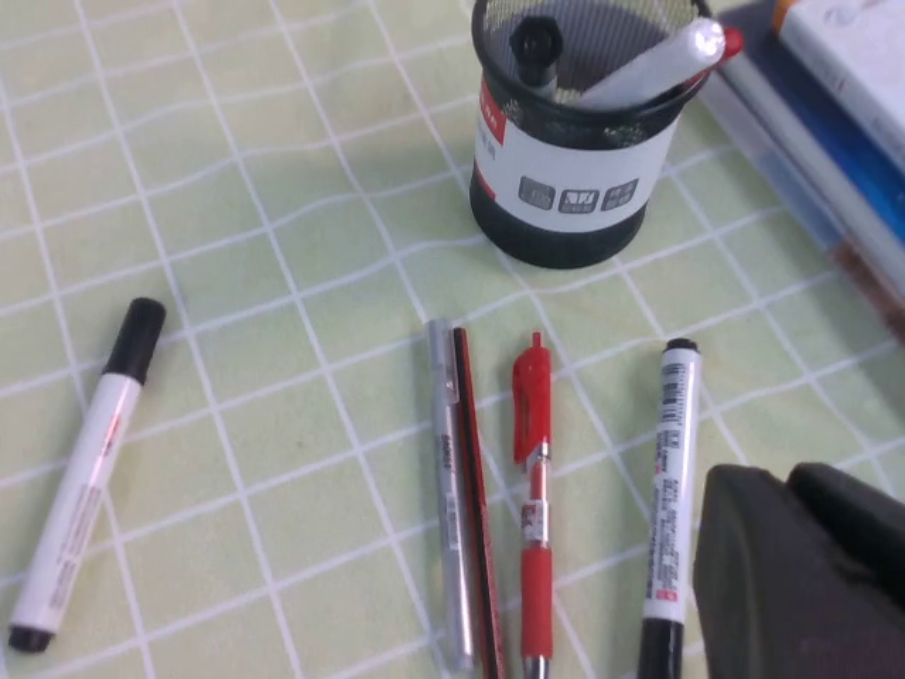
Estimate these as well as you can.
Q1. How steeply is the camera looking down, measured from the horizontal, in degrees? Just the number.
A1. 61

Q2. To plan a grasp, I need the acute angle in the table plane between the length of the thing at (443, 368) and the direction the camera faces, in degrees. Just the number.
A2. 6

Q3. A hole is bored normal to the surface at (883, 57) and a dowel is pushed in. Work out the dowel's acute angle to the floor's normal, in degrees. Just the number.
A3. 4

